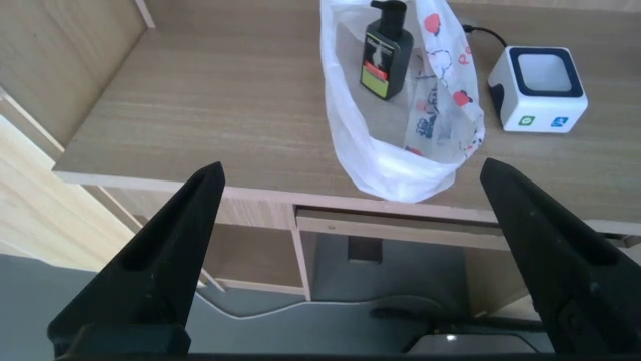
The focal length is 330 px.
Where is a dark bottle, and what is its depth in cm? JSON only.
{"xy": [388, 39], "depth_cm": 43.8}
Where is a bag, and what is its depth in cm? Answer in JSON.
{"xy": [406, 138], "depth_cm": 46.6}
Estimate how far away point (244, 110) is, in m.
0.504
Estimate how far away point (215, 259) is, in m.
0.996
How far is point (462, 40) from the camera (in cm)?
47.6
